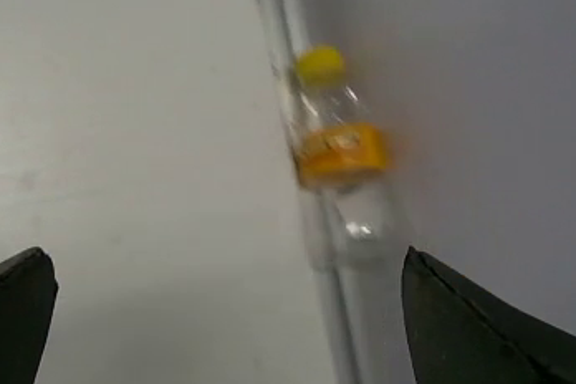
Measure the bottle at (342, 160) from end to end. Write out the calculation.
Physical size ≈ 14.3 cm
Endpoints: (338, 51), (346, 259)
Size in the image = √((346 - 338)² + (259 - 51)²) = 208 px
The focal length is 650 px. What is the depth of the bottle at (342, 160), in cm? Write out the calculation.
Distance = focal length · physical size / size in the image = 650 · 14.3 / 208 = 44.7 cm
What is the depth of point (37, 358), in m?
0.141
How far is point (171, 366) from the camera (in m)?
0.396
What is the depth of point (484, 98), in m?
0.360
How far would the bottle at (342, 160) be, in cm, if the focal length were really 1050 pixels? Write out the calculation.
Distance = focal length · physical size / size in the image = 1050 · 14.3 / 208 = 72.2 cm
